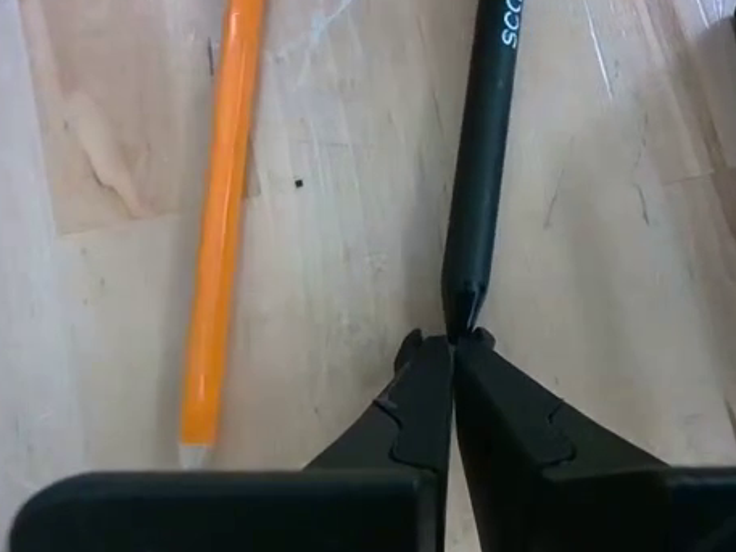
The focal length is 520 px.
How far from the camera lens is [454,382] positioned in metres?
0.089

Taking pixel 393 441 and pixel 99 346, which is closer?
pixel 393 441

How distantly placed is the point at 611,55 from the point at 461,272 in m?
0.064

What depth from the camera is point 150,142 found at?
115mm

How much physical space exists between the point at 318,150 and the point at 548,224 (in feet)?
0.173

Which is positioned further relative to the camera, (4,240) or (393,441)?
(4,240)

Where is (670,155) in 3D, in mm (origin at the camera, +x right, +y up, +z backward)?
(69, 28, -114)

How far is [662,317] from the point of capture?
0.110 metres

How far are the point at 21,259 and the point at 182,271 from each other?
0.106 feet

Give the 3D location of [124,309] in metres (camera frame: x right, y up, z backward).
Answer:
(-0.049, -0.007, -0.111)

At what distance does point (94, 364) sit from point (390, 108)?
0.082 m

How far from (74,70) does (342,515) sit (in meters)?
0.119

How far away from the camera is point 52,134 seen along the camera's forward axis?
0.378 feet

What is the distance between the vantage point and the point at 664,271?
0.111 meters

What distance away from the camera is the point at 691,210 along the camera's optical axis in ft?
0.370

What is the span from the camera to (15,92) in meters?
0.116

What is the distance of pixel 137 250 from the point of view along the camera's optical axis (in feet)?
0.369

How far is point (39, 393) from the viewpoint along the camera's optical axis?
0.359 ft

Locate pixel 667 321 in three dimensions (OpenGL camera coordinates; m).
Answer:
(0.066, -0.010, -0.110)

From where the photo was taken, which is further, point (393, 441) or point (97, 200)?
point (97, 200)

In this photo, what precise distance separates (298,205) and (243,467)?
0.181 feet
